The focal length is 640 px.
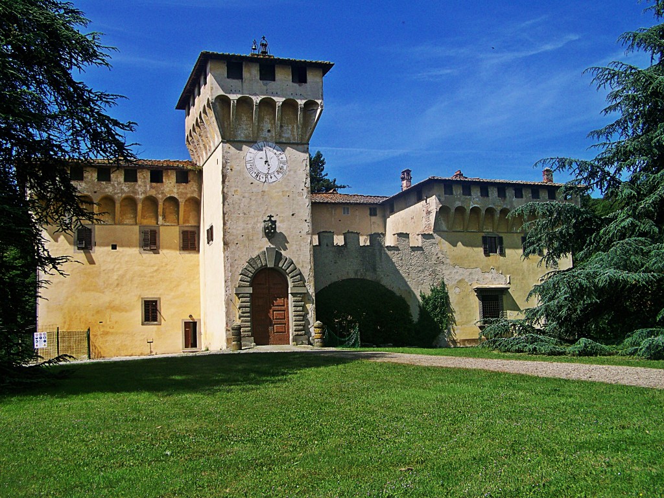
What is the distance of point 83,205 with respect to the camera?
30.7 metres

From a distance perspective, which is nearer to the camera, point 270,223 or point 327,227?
point 270,223

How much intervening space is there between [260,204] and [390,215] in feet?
42.3

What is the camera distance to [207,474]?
652 cm

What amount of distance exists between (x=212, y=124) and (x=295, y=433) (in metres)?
21.7

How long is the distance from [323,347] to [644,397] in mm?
17343

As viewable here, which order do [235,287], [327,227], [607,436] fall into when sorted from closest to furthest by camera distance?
[607,436], [235,287], [327,227]

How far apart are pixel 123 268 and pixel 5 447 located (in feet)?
75.3

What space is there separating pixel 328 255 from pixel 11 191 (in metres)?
18.5

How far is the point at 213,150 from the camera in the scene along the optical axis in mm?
28531

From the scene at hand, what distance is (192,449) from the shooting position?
7.43 meters

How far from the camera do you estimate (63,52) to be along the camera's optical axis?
47.7 feet

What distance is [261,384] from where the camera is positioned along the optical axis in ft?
40.6

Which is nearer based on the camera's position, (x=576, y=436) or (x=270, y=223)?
(x=576, y=436)

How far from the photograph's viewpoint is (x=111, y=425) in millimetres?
8828

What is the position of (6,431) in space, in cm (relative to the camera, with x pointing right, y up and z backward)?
(-441, -247, -862)

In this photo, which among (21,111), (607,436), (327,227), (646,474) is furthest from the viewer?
(327,227)

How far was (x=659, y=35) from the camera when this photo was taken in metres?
21.7

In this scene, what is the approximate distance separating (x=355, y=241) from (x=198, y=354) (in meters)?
11.3

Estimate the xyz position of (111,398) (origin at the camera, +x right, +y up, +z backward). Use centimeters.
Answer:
(-384, -260, -1109)

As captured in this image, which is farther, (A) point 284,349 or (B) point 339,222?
(B) point 339,222

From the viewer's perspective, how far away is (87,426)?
8758mm

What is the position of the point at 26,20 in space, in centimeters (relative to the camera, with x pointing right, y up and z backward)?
(-655, 491, -1366)
